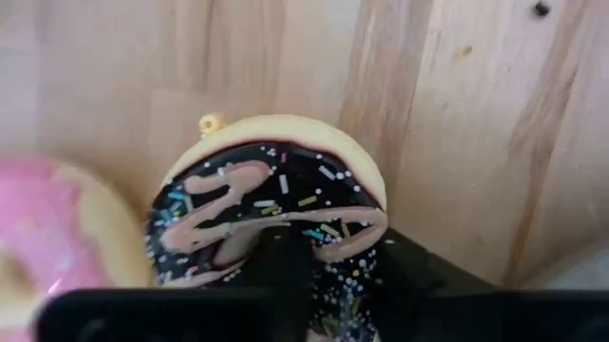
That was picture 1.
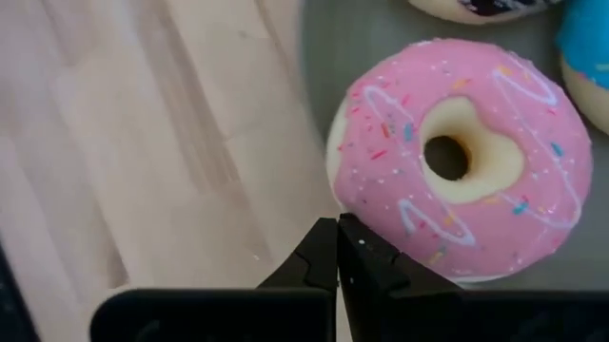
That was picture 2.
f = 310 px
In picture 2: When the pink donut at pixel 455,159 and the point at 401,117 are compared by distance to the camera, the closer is the point at 401,117.
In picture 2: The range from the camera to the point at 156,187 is 0.18 metres.
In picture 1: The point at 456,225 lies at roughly 0.11 metres from the camera.
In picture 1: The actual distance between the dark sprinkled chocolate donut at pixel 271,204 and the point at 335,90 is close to 0.05 metres.
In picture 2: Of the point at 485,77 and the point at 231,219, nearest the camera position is the point at 485,77.
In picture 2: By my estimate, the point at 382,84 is 0.10 metres from the camera.
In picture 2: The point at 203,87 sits 0.16 metres from the camera.
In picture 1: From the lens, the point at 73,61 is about 0.11 metres away.
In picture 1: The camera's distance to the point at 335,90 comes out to 0.11 metres.
